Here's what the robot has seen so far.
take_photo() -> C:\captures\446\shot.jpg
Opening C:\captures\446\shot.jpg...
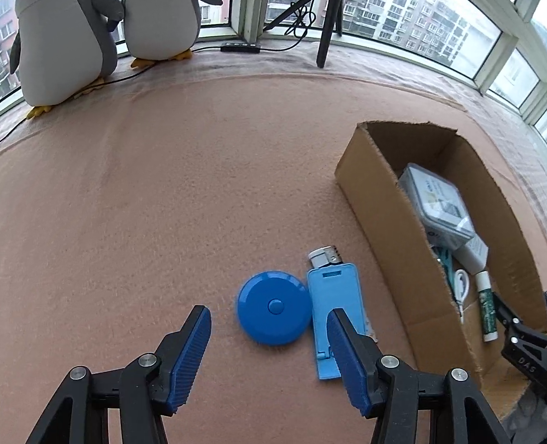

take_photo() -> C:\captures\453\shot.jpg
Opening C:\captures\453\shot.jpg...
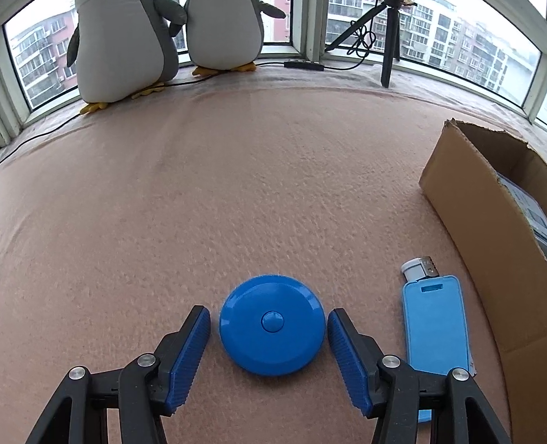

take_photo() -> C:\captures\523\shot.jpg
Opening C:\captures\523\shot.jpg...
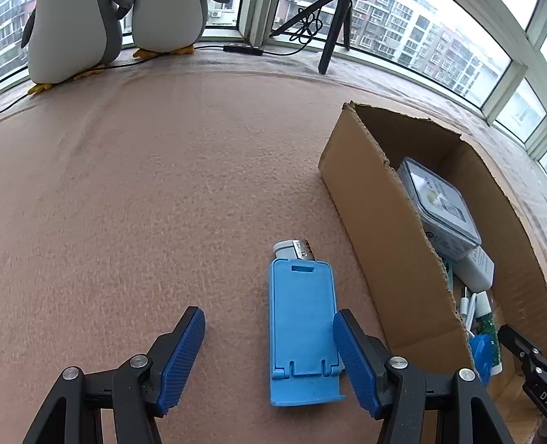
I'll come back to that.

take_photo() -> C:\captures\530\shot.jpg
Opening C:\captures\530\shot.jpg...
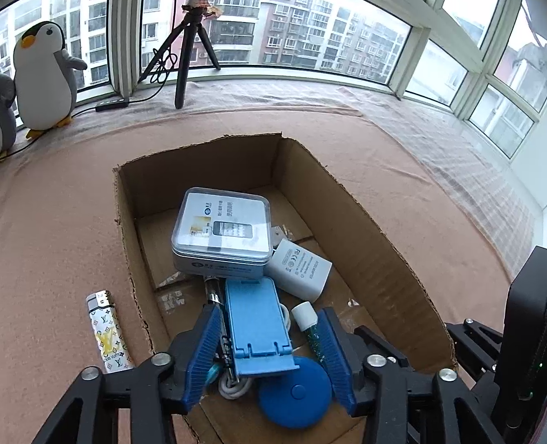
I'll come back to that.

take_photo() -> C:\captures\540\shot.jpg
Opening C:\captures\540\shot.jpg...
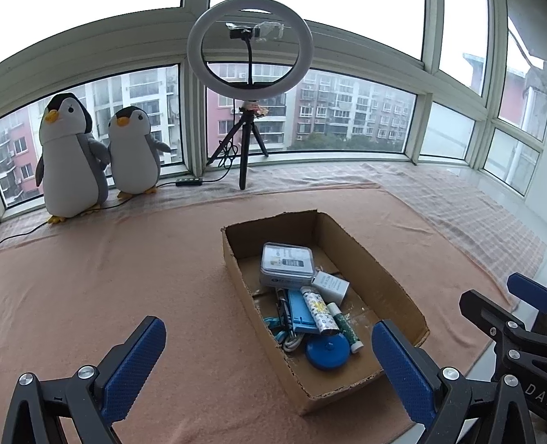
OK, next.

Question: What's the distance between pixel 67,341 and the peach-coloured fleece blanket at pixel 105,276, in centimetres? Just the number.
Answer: 12.9

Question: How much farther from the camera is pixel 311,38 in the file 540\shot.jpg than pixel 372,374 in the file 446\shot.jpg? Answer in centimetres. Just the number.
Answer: 33.2

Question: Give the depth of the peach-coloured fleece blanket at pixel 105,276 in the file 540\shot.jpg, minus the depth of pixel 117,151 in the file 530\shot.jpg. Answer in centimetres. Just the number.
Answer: 4.7

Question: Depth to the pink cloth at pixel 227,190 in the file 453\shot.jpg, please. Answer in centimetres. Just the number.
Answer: 17.9

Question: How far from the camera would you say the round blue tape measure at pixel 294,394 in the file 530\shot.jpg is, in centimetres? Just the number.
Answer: 13.0

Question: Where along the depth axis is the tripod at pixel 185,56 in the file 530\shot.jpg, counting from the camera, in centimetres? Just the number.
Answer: 35.0

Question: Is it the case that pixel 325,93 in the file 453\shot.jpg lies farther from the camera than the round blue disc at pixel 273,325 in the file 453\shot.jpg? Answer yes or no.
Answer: yes

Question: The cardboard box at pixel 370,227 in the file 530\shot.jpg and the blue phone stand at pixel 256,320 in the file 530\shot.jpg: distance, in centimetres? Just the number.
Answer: 11.4

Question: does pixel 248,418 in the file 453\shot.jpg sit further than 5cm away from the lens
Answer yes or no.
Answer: yes

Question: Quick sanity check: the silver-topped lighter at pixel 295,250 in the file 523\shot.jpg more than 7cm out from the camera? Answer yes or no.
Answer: yes

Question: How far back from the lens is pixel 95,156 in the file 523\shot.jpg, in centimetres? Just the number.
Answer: 17.2

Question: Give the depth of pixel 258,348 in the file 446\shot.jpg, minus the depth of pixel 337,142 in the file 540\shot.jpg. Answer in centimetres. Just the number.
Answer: -71.4

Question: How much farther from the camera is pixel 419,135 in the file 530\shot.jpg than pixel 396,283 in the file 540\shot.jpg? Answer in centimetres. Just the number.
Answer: 28.7

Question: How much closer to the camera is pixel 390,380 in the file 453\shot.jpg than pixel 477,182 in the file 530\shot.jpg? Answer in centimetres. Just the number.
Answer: 44.2

